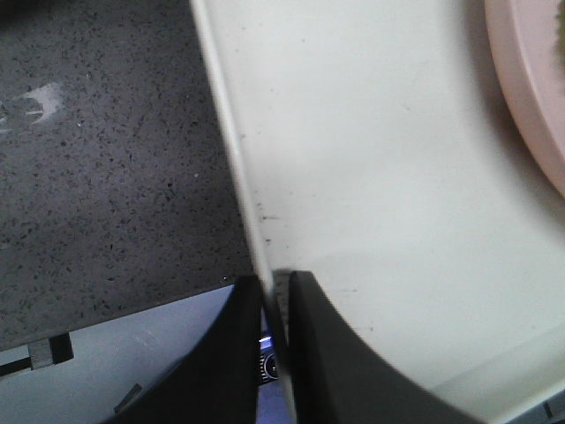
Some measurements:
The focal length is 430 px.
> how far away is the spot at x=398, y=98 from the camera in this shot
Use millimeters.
Roughly 143 millimeters
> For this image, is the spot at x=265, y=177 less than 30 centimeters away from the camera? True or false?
True
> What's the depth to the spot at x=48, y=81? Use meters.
Roughly 0.24 meters
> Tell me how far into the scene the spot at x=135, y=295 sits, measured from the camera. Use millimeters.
Roughly 230 millimeters
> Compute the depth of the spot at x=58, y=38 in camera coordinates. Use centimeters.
Roughly 25 centimeters
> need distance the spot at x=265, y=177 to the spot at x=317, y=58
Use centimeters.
Roughly 4 centimeters
